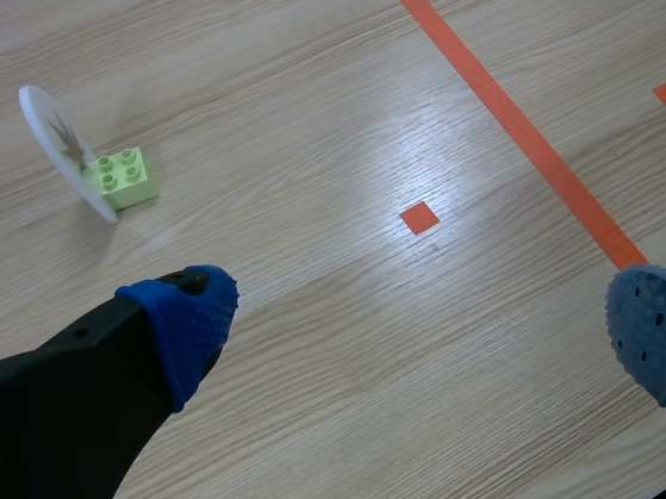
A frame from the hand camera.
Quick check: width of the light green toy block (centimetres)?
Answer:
Approx. 3 cm
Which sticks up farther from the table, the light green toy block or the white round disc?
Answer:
The white round disc
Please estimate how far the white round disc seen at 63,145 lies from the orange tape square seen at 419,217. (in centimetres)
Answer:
Approx. 23 cm
